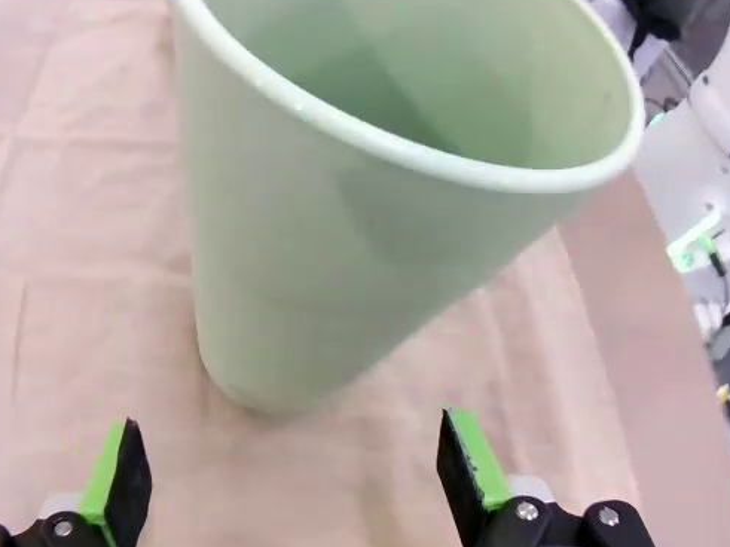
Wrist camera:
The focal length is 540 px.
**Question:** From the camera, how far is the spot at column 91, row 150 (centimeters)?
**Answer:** 23.7

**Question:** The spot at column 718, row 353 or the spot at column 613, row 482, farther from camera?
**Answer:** spot at column 718, row 353

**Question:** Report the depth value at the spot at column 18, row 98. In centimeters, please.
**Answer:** 24.0

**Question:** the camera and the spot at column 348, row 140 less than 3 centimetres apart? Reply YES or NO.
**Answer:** NO

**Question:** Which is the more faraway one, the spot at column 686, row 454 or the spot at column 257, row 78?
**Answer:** spot at column 686, row 454

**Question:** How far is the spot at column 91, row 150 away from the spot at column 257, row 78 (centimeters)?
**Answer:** 21.7

